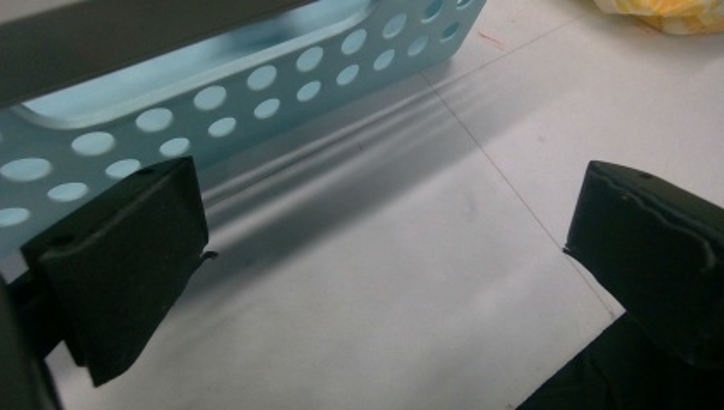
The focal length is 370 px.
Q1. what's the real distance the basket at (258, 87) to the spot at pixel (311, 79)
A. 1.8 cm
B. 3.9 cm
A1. A.

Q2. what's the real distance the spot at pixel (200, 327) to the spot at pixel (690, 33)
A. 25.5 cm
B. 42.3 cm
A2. A.

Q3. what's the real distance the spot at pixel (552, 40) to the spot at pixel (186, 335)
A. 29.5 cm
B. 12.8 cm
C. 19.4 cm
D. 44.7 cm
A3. C.

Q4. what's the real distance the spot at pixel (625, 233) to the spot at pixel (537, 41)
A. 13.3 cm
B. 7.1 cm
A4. A.

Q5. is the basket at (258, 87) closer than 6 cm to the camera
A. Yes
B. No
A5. B.

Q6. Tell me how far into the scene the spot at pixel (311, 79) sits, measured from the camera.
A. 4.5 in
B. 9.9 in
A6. A.

